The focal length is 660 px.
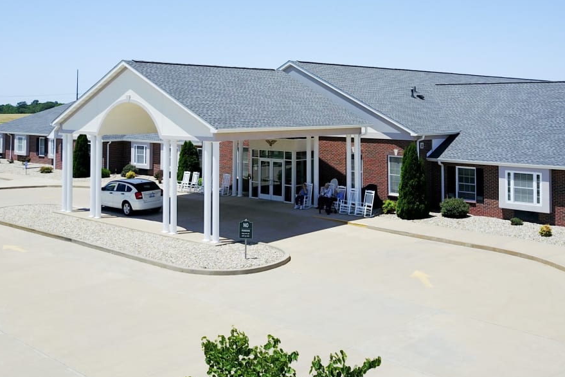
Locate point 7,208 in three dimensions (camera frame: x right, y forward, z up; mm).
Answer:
(-11683, 28171, -860)

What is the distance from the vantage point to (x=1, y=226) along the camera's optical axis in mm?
24869

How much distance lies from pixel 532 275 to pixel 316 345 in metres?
8.20

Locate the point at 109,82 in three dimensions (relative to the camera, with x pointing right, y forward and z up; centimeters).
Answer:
(-646, 2475, 398)

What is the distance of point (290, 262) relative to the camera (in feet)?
62.3

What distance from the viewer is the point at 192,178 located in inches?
1422

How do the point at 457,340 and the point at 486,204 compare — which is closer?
the point at 457,340

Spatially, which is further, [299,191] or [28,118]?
[28,118]

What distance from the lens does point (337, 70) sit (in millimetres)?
33372

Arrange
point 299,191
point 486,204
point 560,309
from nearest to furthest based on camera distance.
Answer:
1. point 560,309
2. point 486,204
3. point 299,191

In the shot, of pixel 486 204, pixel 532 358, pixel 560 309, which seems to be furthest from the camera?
pixel 486 204

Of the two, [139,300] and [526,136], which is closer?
[139,300]

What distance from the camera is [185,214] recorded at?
90.1ft

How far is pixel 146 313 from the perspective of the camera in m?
14.1

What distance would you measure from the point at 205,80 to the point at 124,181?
597 centimetres

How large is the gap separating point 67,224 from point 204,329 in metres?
13.4

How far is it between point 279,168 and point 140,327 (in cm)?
1787

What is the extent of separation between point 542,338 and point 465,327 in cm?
145

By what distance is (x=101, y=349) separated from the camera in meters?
12.0

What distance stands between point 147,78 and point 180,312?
10856 mm

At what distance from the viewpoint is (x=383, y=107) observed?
2859 cm

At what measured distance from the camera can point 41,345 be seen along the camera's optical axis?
40.2 ft

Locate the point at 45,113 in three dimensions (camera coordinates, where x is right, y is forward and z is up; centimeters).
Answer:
(-1949, 5448, 616)
